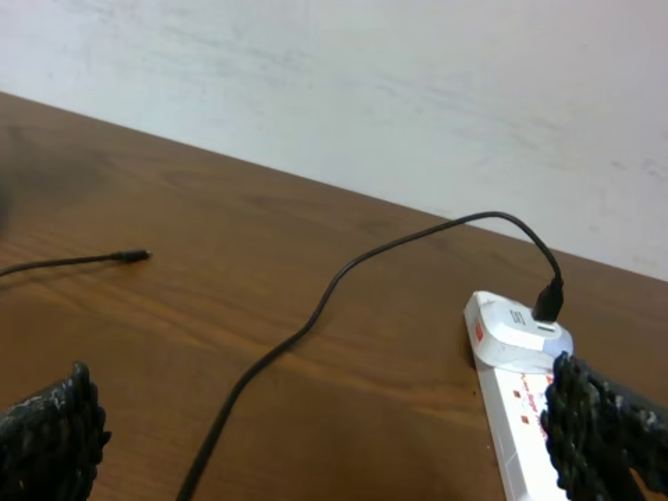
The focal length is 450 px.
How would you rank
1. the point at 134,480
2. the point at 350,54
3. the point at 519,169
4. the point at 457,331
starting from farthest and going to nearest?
the point at 519,169 → the point at 350,54 → the point at 457,331 → the point at 134,480

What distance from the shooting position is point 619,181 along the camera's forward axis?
580 mm

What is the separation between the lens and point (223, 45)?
0.544m

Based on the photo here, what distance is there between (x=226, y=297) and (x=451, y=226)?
0.334 metres

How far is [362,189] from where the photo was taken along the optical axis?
62.1 centimetres

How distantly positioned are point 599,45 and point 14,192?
63.3 cm

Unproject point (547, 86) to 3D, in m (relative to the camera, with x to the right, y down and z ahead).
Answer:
(0.251, -0.192, 0.537)

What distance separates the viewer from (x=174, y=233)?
0.428 metres

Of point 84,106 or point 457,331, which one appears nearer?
point 457,331

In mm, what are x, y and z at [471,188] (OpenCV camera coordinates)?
(181, -82, 606)

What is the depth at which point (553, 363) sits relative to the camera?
1.120ft

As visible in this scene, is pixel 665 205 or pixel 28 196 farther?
pixel 665 205

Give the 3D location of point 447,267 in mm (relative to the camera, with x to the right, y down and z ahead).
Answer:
(124, 19, 500)

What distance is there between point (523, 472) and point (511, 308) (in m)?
0.126

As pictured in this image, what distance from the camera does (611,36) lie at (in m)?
0.505

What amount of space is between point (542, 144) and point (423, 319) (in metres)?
0.307

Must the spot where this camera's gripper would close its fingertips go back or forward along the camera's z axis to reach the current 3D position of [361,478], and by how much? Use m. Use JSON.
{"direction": "forward", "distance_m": 0.170}

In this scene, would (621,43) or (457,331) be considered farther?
(621,43)

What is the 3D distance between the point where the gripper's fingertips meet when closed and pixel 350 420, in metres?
0.218

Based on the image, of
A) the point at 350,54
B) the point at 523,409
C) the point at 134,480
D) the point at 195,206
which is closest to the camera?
the point at 134,480

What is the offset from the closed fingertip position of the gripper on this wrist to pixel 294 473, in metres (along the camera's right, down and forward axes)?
(-0.019, 0.093, 0.161)

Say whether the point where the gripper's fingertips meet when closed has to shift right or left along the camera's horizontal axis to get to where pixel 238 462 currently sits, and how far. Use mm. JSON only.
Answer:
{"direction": "left", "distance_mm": 50}

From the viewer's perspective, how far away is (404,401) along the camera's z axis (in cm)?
32.3

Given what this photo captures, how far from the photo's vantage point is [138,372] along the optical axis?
11.28 inches

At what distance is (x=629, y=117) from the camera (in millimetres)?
543

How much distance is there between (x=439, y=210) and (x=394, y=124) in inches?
5.31

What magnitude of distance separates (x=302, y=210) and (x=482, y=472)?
33.2 cm
